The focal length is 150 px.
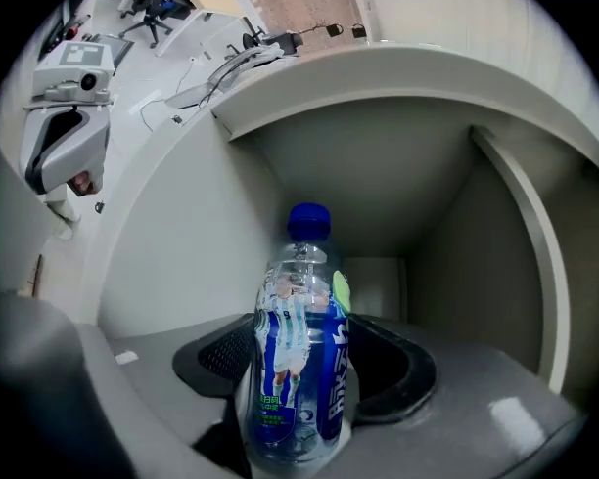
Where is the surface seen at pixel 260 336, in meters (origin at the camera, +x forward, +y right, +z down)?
(0.079, -0.024, 0.059)

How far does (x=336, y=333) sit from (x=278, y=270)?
0.175ft

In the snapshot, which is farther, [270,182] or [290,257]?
[270,182]

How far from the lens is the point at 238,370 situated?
63mm

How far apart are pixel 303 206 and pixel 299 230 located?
21 mm

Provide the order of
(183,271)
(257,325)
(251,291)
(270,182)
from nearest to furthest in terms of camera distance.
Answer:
1. (183,271)
2. (257,325)
3. (251,291)
4. (270,182)

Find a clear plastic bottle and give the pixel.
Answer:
[299,359]

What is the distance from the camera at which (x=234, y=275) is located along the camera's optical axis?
9.3cm

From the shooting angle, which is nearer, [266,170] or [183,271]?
[183,271]

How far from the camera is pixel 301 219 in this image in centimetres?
11.3

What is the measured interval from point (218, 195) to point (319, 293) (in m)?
0.084

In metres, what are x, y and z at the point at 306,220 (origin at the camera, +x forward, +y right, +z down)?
(0.112, 0.006, -0.015)

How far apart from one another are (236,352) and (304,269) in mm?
62

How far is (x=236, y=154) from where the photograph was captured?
94 mm

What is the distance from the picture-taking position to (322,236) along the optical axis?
107 millimetres

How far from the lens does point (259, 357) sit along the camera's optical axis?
0.246 feet

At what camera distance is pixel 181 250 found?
0.062 metres

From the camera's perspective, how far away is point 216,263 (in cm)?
8.1
